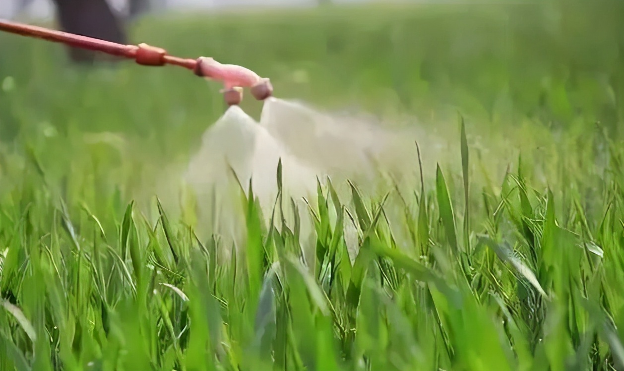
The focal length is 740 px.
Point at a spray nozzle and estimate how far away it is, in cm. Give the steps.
Location: (234, 80)
Opposite edges: (195, 65), (271, 94)
Size in the image = sqrt((271 - 195)**2 + (94 - 65)**2) = 81 px
True size ~ 9.0 cm
Distance from the camera = focal length * true size / size in the image = 740 * 9.0 / 81 = 82.2 cm
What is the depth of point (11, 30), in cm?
84.5
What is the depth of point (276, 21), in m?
0.850
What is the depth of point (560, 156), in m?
0.813
